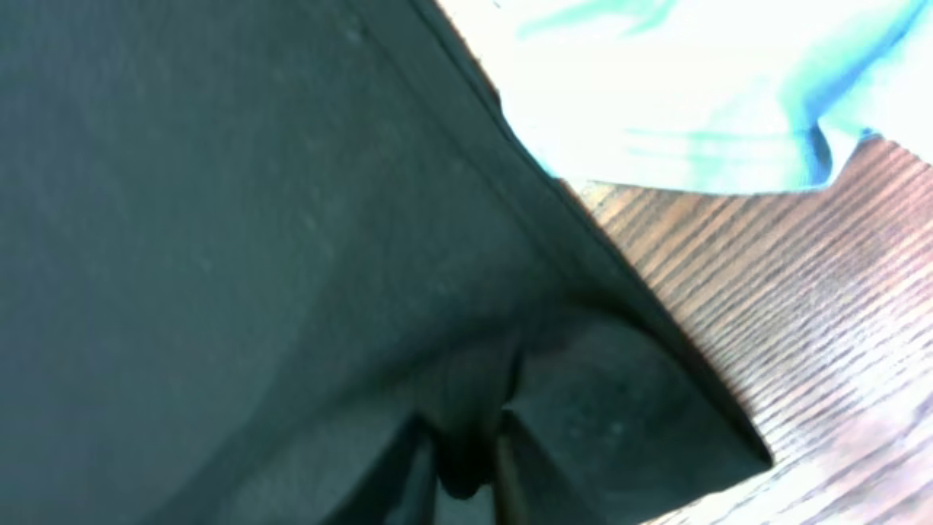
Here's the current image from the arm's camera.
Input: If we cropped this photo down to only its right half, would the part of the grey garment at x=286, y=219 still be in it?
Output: No.
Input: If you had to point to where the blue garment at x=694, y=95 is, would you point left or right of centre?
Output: Right.
